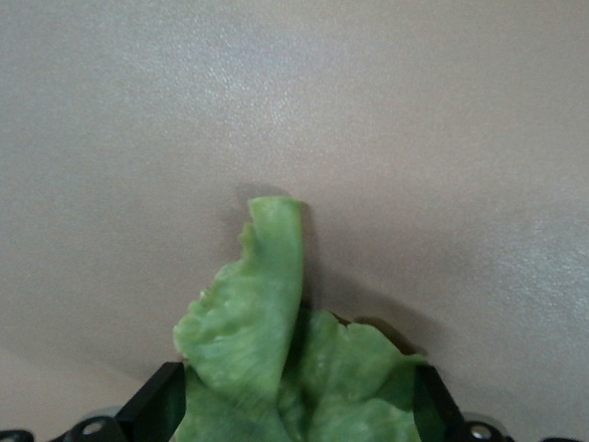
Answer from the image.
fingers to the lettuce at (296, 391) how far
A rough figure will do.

approximately 2 cm

